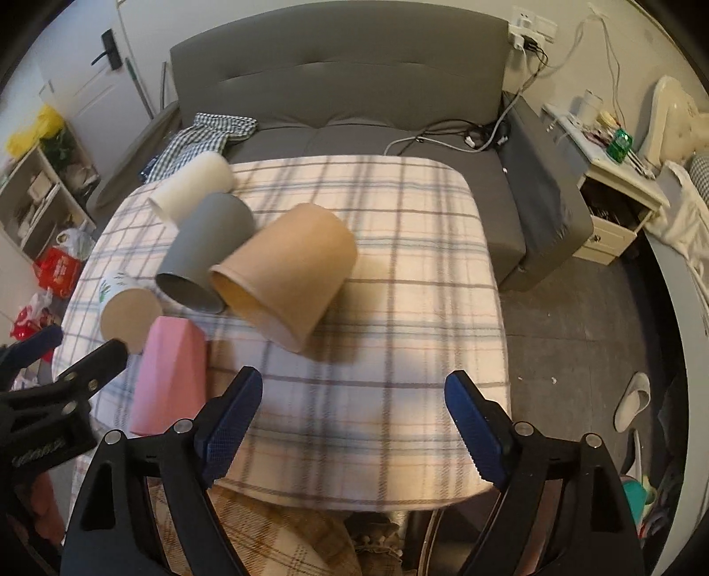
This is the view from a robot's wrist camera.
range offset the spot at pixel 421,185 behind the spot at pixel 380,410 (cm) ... 12
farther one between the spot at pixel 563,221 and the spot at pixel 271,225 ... spot at pixel 563,221
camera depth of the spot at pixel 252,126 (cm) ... 76
